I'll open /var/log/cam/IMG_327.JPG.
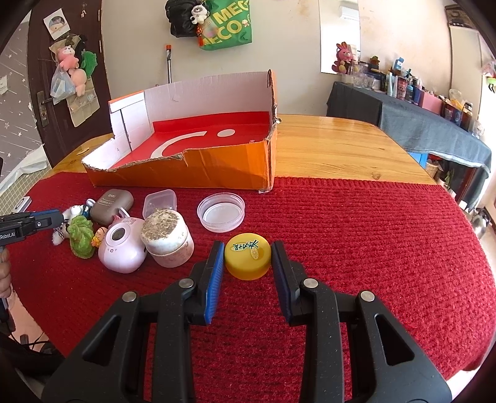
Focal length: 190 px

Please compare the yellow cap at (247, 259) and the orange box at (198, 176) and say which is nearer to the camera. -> the yellow cap
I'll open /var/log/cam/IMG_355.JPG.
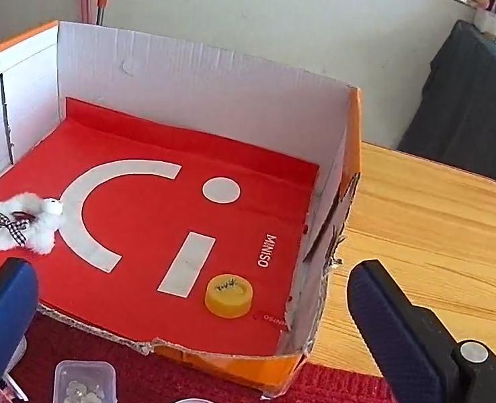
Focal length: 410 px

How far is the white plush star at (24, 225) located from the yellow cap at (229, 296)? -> approximately 14.5 cm
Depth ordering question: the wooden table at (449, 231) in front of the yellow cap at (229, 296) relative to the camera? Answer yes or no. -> no
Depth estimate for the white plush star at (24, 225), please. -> approximately 25.3 cm
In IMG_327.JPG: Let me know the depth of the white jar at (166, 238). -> approximately 11.5 cm
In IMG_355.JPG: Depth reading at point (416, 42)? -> approximately 119.5 cm
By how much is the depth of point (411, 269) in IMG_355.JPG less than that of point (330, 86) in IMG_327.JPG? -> 73.6 cm
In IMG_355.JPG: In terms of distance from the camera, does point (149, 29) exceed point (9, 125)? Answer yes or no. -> yes
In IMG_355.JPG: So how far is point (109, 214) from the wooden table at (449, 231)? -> approximately 31.9 cm
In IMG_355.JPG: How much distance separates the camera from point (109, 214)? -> approximately 31.2 cm
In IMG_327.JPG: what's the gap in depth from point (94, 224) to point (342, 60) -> approximately 71.9 cm
